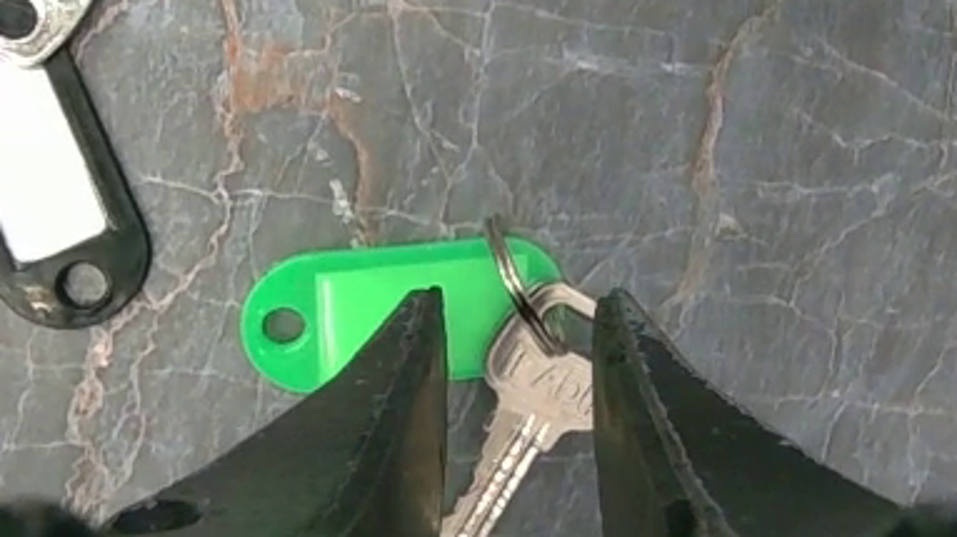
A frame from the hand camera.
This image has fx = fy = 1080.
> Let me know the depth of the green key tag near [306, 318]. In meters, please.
0.158 m
